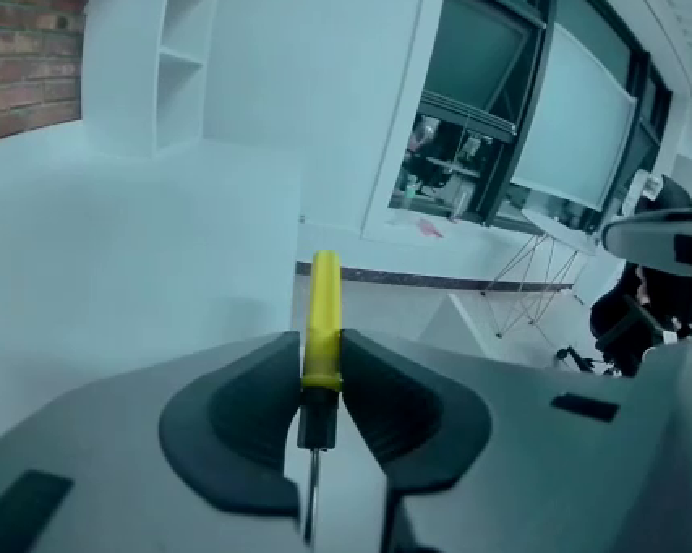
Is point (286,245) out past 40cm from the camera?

nope

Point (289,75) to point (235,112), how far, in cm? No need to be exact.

It's about 27cm.

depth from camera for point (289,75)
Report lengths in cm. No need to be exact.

73cm.

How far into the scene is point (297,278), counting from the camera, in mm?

1359mm or so.

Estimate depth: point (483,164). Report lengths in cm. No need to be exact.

Its depth is about 151cm.

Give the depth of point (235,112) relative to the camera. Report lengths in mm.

About 779mm.

